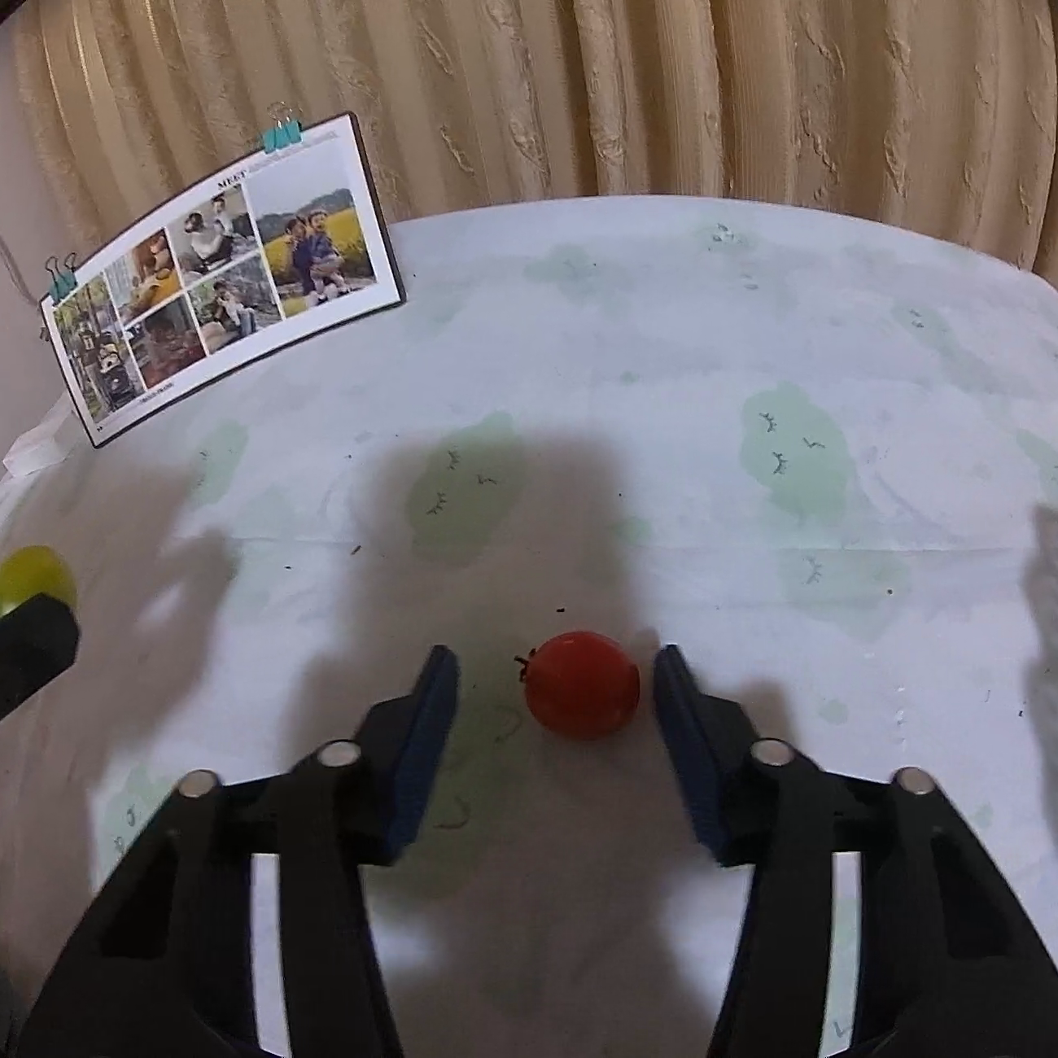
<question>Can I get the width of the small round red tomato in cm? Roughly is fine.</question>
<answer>The small round red tomato is approximately 3 cm in width.</answer>
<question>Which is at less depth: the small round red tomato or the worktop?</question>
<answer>Between the small round red tomato and the worktop, the one closer to the camera is the small round red tomato.</answer>
